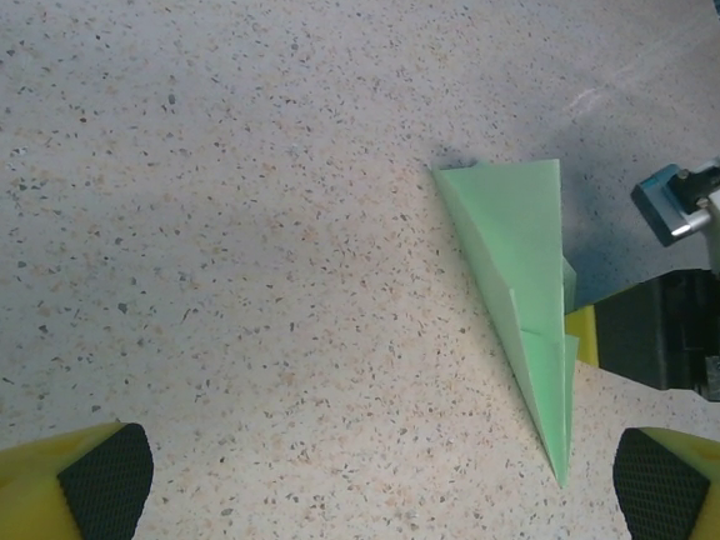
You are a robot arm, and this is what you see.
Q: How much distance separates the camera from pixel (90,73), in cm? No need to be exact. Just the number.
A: 22
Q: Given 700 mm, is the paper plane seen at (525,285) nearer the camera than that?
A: Yes
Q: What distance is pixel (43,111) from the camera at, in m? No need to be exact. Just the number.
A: 0.21
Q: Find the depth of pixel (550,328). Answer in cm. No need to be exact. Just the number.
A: 28
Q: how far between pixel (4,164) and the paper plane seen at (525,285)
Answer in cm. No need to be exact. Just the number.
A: 26
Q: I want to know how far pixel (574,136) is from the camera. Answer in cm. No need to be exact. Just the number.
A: 40
